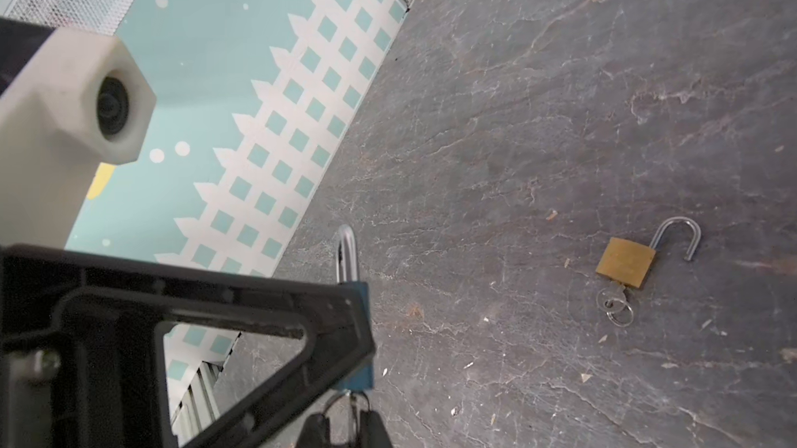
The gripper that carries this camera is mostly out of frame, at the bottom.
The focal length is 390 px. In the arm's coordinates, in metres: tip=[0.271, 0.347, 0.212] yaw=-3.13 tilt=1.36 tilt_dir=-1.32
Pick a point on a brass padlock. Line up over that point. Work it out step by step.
Brass padlock: pixel (628, 259)
Spot straight below the gripper: (340, 440)
Offset right in the image ≈ 0.061 m
Offset up in the image ≈ 0.118 m
Image right, in the arm's axes = (cos(yaw), sin(yaw)) = (cos(-3.13), sin(-3.13)) = (-1.000, -0.012)
Image up, in the arm's axes = (-sin(yaw), cos(yaw)) = (0.012, -1.000)
Move = offset right × image right + offset up × image up = 0.061 × (-1.000, -0.012) + 0.118 × (0.012, -1.000) = (-0.060, -0.119) m
Goal = tip + move = (0.271, 0.347) + (-0.060, -0.119) = (0.211, 0.228) m
Distance to move = √((-0.060)² + (-0.119)²) = 0.133 m
Lined up before the move (within 0.02 m)? 0.133 ≥ 0.02, so no
